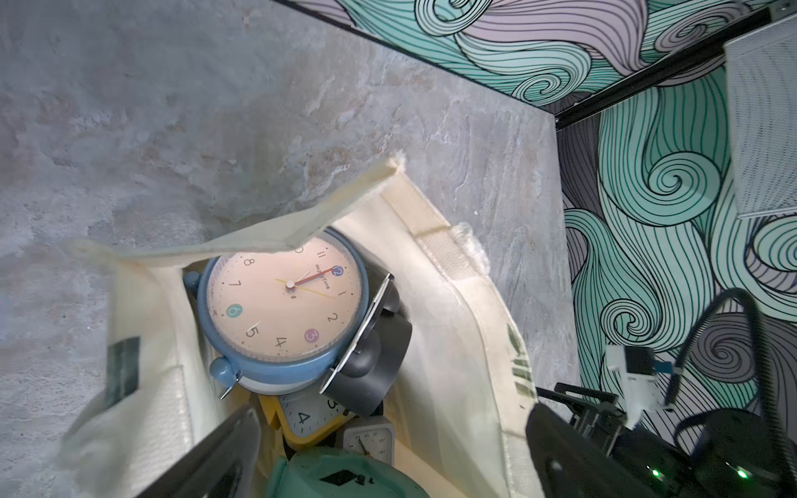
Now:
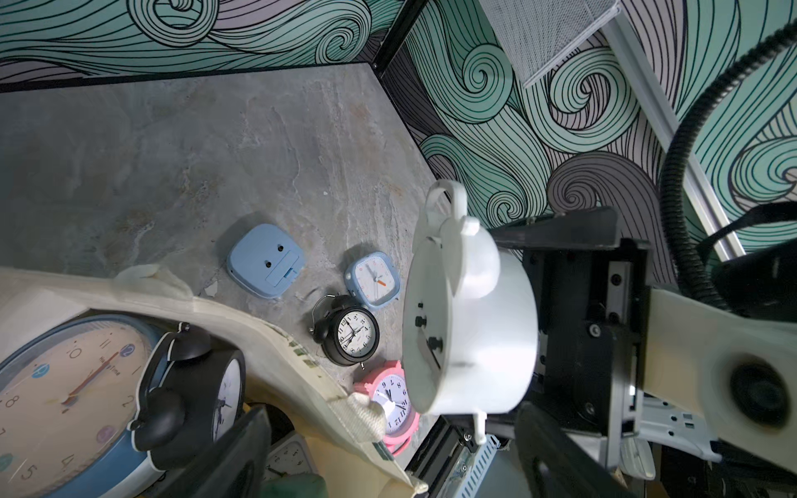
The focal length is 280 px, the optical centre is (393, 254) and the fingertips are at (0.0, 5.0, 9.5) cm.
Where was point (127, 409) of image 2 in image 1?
[333, 325]
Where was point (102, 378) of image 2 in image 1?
[316, 284]
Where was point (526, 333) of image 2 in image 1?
out of view
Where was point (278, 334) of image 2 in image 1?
[509, 345]
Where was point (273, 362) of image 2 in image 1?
[442, 355]
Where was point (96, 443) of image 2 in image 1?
[304, 340]
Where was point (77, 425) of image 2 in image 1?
[293, 313]
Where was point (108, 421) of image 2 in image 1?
[316, 325]
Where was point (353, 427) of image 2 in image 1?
[521, 474]
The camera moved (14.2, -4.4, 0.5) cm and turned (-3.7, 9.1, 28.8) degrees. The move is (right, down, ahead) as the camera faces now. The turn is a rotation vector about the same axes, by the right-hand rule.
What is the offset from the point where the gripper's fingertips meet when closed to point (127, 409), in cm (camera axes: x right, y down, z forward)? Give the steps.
In image 1: (333, 325)
Lens distortion: small
With the camera's turn undone = (333, 325) rotated by (3.7, -9.1, -28.8) degrees = (327, 340)
Disparity in x = 327 - 127 = 200 px
Pixels from centre = 327 - 393 = -66 px
Depth = (focal length * move right - pixels from centre * move ahead) / disparity = (280 * 14.2 - (-66) * 0.5) / 200 = (3976 - (-33)) / 200 = 4009 / 200 = 20.0 cm
Right of the camera ≈ -19.1 cm
Down from the camera ≈ 10.4 cm
Offset = (right, down, depth) - fingertips = (-19.1, 10.4, 20.0) - (0.0, 5.0, 9.5) = (-19.1, 5.4, 10.5) cm
Would closing now pinch that exact spot? no
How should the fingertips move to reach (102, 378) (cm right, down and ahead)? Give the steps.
In image 1: (316, 284)
Lens distortion: small
With the camera's turn undone = (316, 284) rotated by (3.7, -9.1, -28.8) degrees = (290, 314)
Disparity in x = 290 - 102 = 188 px
Pixels from centre = 290 - 393 = -103 px
Depth = (focal length * move right - pixels from centre * move ahead) / disparity = (280 * 14.2 - (-103) * 0.5) / 188 = (3976 - (-51.5)) / 188 = 4027.5 / 188 = 21.4 cm
Right of the camera ≈ -22.4 cm
Down from the camera ≈ 8.9 cm
Offset = (right, down, depth) - fingertips = (-22.4, 8.9, 21.4) - (0.0, 5.0, 9.5) = (-22.4, 3.9, 11.9) cm
Would closing now pinch that exact spot? no
